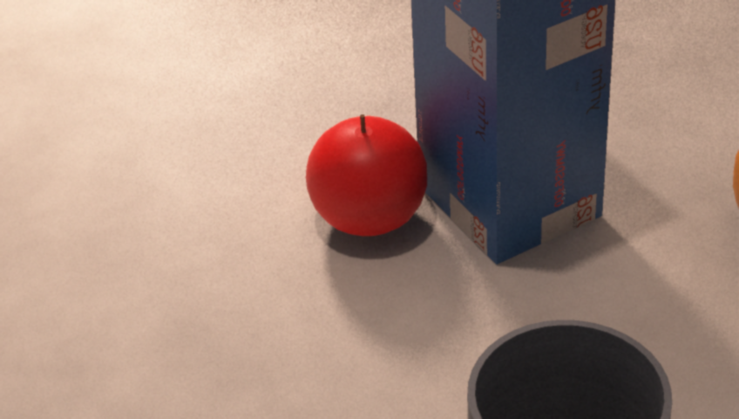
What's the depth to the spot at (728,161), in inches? 32.3 inches.
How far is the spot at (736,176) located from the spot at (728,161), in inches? 3.1 inches.
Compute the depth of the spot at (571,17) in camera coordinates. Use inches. 27.3 inches.
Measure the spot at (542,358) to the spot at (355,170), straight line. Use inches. 6.6 inches.
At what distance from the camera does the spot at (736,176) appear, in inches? 29.3 inches.
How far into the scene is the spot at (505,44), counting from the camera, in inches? 26.8 inches.
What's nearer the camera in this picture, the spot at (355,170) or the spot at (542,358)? The spot at (542,358).
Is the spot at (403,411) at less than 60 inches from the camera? Yes.
